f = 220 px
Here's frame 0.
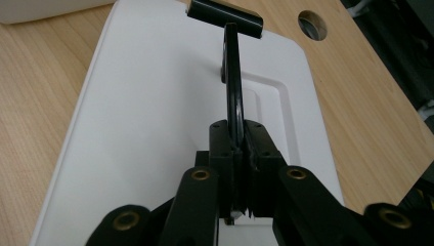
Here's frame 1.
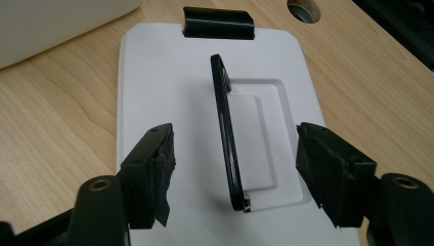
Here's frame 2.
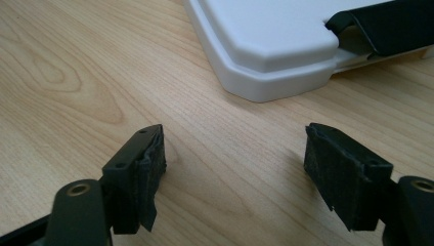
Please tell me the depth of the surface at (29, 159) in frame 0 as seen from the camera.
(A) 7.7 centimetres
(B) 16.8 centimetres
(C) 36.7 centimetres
B
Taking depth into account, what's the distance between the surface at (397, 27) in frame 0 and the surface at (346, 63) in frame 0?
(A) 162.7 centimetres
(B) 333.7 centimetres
A
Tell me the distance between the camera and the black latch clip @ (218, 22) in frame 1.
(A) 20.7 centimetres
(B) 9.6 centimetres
A
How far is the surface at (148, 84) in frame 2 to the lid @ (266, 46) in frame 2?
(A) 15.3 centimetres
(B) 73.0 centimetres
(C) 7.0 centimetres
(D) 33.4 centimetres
C
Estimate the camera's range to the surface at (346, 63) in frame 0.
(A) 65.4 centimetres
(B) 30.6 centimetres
B
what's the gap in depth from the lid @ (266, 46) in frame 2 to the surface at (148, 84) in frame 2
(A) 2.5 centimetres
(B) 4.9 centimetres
A
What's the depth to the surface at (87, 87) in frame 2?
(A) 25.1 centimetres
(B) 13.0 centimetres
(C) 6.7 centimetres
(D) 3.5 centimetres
B
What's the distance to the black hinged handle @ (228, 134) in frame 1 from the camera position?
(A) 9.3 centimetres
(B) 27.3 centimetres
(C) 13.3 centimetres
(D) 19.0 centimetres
C
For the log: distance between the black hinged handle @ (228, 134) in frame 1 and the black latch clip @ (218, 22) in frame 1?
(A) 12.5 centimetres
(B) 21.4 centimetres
A
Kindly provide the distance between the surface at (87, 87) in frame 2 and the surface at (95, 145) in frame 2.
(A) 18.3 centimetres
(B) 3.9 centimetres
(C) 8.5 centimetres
B
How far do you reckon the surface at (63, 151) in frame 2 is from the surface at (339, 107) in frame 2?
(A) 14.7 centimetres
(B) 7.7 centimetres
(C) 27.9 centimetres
A
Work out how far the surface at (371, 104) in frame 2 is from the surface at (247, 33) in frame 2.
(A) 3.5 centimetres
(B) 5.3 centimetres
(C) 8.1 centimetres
C
